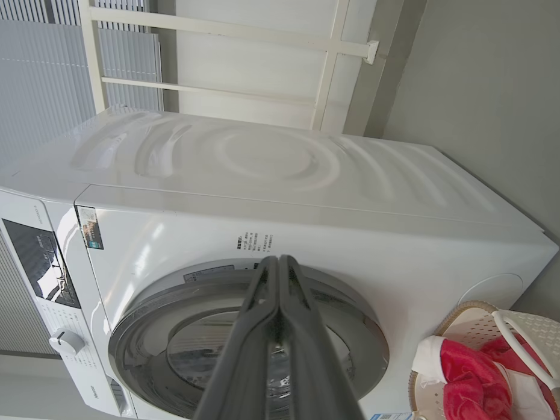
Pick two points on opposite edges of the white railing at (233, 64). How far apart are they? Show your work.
Actual span ≈ 89.0 cm
Edges: (88, 64), (334, 64)
Span in pixels = 334 - 88 = 246 px
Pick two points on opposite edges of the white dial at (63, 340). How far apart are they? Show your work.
Actual span ≈ 5.6 cm
Edges: (54, 332), (77, 352)
Span in pixels = √((77 - 54)² + (352 - 332)²) = 30 px
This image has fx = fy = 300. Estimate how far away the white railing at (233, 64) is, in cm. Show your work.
Depth = focal length · actual span / span in pixels = 300 · 89.0 / 246 = 108.5 cm
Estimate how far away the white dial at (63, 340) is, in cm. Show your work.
Depth = focal length · actual span / span in pixels = 300 · 5.6 / 30 = 56.0 cm
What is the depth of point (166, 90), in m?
1.214
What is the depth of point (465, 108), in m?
0.677
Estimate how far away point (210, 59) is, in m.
1.156
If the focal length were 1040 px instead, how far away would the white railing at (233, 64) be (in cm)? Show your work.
Depth = focal length · actual span / span in pixels = 1040 · 89.0 / 246 = 376.3 cm
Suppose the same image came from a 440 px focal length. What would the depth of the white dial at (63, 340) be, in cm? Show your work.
Depth = focal length · actual span / span in pixels = 440 · 5.6 / 30 = 82.1 cm
